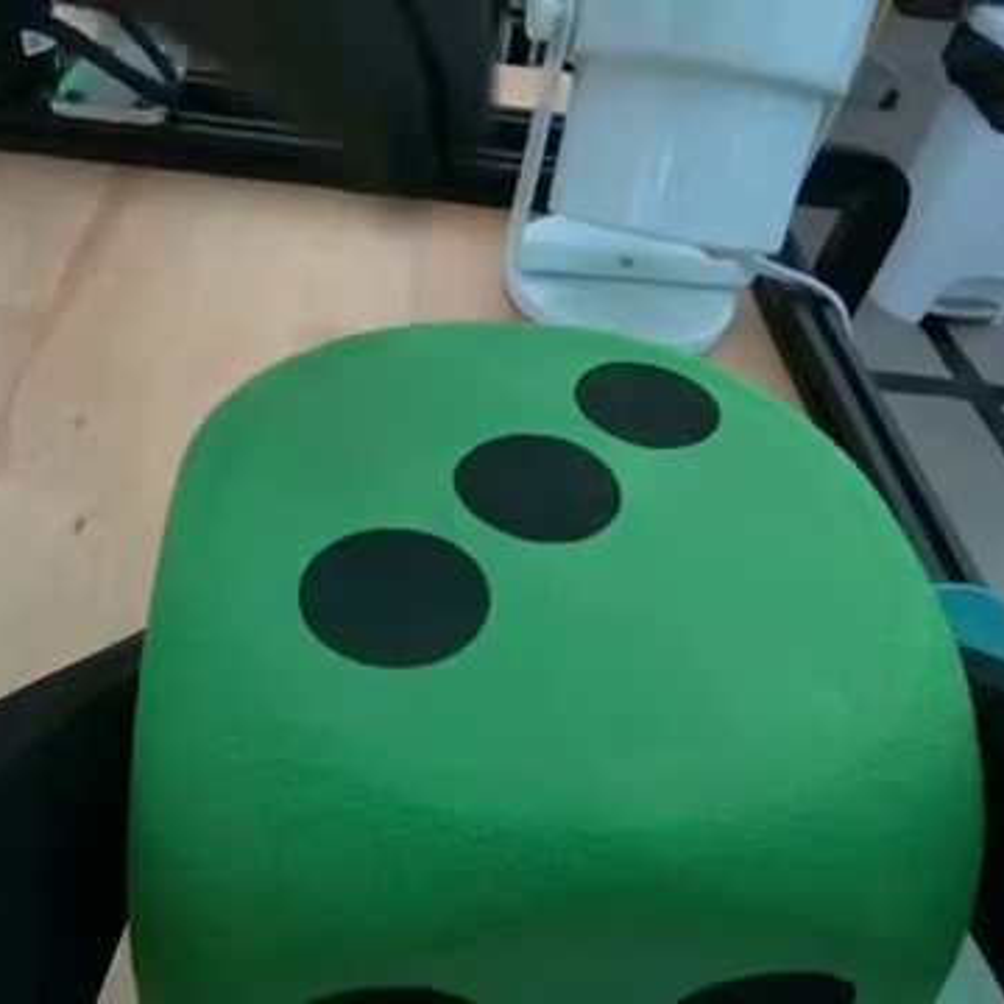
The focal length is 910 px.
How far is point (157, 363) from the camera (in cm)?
33.5
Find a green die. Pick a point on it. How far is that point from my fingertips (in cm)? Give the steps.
Where the fingertips would meet: at (523, 663), depth ≈ 10.9 cm
Green die: at (559, 740), depth ≈ 7.0 cm
Forward = object depth - fingertip depth = 7.0 - 10.9 = -3.9 cm
Right of the fingertips ≈ -0.1 cm
Down from the fingertips ≈ -0.1 cm
Total distance = sqrt(forward^2 + right^2 + down^2) = sqrt((-3.9)^2 + (-0.1)^2 + (-0.1)^2) = 3.9 cm
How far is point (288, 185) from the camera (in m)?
0.44
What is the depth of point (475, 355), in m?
0.10
